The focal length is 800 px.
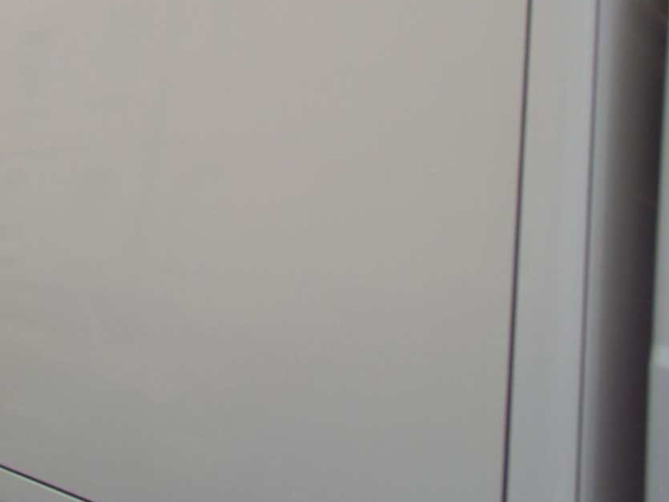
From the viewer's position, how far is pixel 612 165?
1.15 metres

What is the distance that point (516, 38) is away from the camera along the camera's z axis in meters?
1.29

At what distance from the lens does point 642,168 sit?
1.08 m

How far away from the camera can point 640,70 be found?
1.17m

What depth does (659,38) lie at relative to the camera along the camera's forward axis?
1.10 meters

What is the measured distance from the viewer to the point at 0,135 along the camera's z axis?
82.6 inches

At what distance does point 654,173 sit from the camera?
42.2 inches

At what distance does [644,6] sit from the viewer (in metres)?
1.16

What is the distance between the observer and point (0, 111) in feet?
6.83
